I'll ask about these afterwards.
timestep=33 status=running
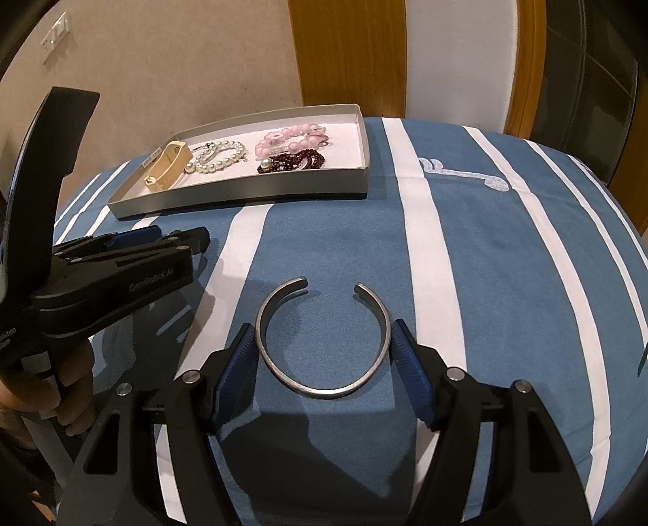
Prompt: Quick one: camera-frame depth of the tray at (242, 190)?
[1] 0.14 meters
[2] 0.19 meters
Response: [2] 0.19 meters

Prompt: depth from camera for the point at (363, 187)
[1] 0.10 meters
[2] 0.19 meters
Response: [2] 0.19 meters

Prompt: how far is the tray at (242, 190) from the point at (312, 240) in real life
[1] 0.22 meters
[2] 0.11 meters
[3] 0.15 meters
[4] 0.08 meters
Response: [4] 0.08 meters

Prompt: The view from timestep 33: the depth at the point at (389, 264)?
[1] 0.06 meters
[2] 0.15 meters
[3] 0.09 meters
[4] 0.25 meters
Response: [2] 0.15 meters

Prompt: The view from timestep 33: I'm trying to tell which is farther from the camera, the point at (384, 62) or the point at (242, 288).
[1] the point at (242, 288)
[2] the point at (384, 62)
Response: [2] the point at (384, 62)

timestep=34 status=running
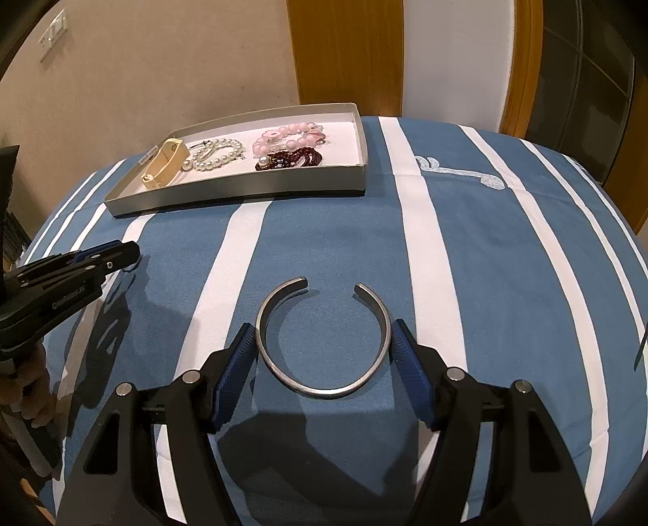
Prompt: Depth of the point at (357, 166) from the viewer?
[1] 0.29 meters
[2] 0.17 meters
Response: [2] 0.17 meters

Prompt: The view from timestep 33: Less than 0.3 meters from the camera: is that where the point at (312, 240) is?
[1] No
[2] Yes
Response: [2] Yes

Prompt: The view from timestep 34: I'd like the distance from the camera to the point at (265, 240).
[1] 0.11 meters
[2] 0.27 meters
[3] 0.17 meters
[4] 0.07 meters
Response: [3] 0.17 meters

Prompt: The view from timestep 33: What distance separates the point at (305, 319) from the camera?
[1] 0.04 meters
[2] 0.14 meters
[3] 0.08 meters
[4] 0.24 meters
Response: [2] 0.14 meters

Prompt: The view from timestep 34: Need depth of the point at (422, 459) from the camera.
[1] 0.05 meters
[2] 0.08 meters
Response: [2] 0.08 meters

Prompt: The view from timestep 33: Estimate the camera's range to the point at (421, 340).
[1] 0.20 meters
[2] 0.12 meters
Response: [2] 0.12 meters

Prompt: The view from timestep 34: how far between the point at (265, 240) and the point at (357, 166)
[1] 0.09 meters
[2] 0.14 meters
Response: [1] 0.09 meters

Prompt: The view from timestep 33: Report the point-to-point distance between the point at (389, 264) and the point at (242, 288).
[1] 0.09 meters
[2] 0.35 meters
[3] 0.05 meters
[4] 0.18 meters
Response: [1] 0.09 meters

